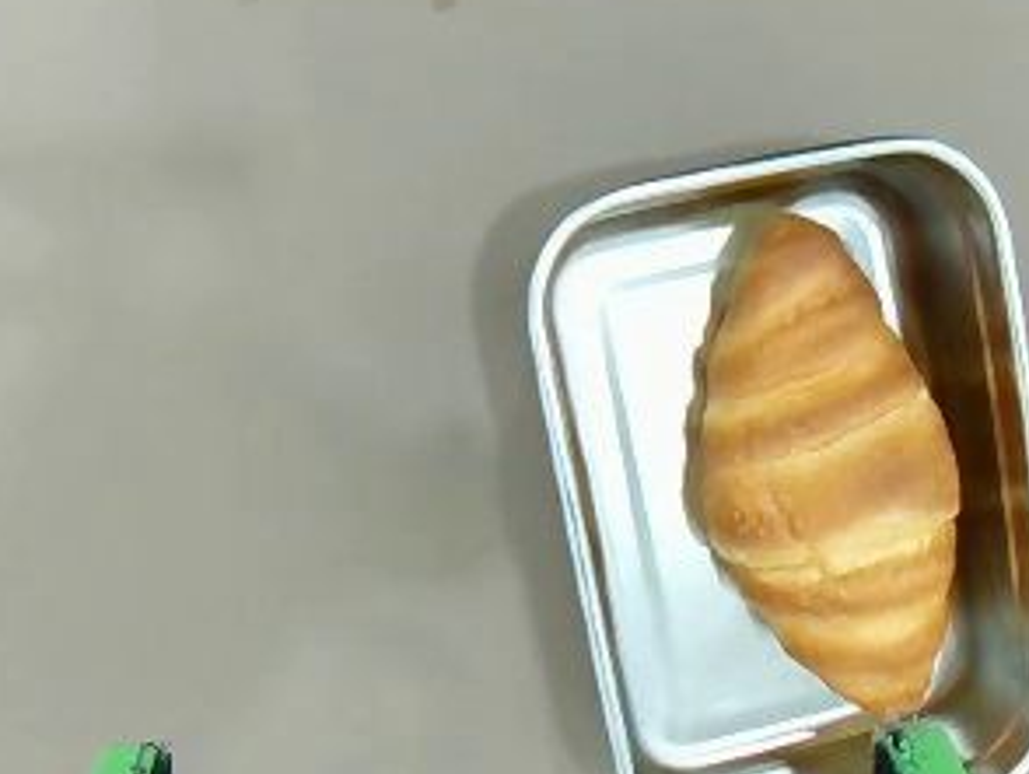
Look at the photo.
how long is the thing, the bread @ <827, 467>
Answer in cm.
11.7 cm
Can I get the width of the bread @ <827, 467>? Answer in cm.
7.1 cm
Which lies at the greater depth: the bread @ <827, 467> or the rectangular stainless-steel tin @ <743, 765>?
The rectangular stainless-steel tin
